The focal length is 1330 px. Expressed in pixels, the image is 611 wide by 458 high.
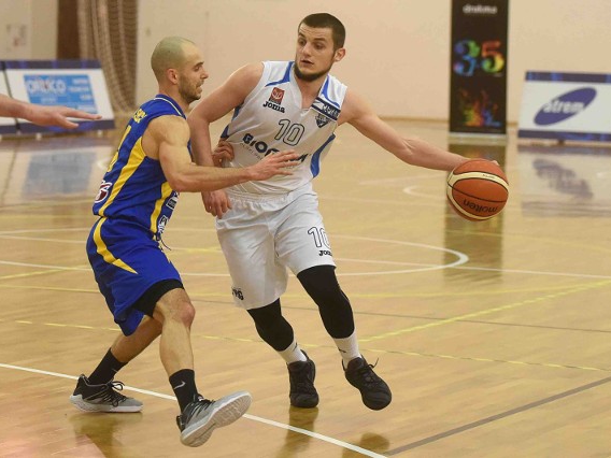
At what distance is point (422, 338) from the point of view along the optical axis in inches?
321

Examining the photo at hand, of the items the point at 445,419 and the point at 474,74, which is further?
the point at 474,74

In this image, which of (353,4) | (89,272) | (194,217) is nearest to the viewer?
(89,272)

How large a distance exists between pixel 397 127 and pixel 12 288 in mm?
19681

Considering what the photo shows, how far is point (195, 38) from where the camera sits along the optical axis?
3356 centimetres

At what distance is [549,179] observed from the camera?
18.4 metres

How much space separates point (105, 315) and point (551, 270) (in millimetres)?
4025

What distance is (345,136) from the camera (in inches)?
1059

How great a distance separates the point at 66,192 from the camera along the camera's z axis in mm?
15805

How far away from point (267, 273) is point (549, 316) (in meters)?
3.22

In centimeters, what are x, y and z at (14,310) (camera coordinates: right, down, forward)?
(-193, 54, 879)

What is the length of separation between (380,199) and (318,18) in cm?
967

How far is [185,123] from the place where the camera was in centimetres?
568

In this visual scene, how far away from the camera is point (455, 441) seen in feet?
19.1

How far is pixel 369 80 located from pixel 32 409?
84.2 feet

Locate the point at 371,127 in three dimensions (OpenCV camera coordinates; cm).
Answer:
(33, -50, 659)

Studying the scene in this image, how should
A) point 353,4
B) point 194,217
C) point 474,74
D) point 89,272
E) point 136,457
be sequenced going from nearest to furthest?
1. point 136,457
2. point 89,272
3. point 194,217
4. point 474,74
5. point 353,4

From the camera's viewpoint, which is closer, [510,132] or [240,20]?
[510,132]

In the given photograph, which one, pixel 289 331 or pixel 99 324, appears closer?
pixel 289 331

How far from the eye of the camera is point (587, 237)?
12977 mm

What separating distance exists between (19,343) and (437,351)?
2444 millimetres

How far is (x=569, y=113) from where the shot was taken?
24322 millimetres

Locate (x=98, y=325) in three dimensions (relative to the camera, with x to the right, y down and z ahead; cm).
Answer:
(-130, 61, 836)
